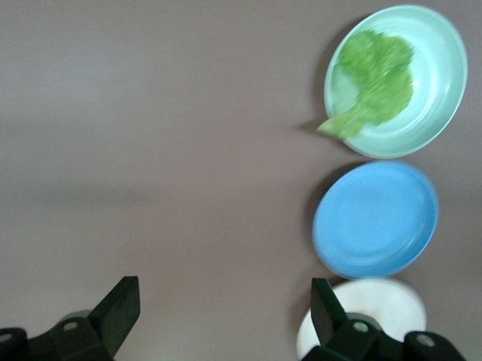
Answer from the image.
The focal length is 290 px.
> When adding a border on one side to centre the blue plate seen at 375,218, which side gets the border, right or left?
right
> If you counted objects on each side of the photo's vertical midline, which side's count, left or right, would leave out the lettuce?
left
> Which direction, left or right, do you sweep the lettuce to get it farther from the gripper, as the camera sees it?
right
